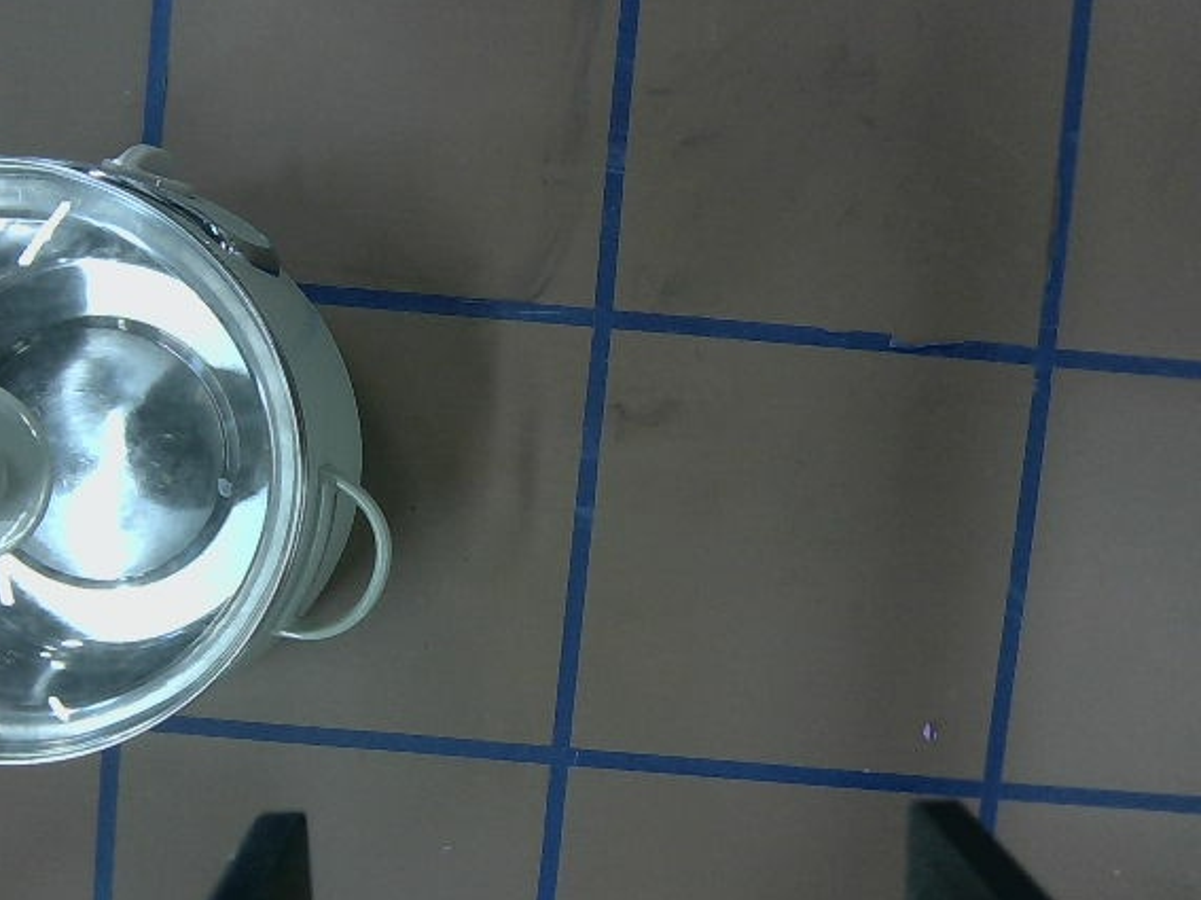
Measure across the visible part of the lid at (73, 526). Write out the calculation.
True size ≈ 23.5 cm
Edges: (73, 166), (73, 754)
Apparent size = 754 − 166 = 588 px
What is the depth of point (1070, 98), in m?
0.51
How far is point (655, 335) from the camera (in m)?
0.52
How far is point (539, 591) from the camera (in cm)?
52.4
